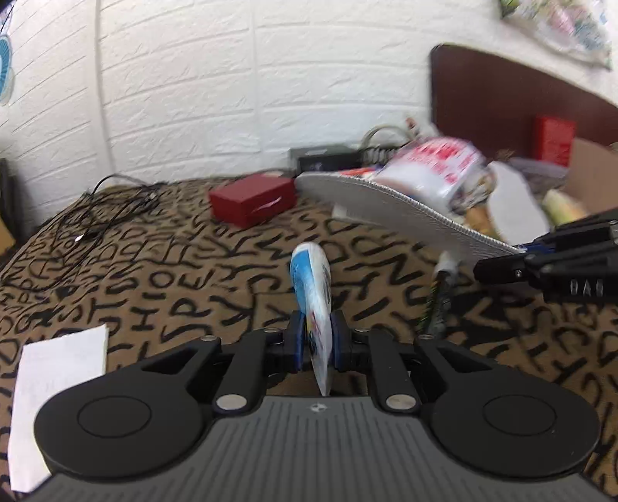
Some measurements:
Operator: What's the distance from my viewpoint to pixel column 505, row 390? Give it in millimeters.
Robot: 54
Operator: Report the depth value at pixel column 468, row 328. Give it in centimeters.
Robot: 15.4
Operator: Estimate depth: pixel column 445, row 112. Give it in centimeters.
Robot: 45.1
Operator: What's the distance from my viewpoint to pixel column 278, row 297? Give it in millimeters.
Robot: 194
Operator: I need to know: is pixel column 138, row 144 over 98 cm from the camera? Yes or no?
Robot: No.
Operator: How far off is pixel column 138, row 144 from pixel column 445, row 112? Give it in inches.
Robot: 22.8
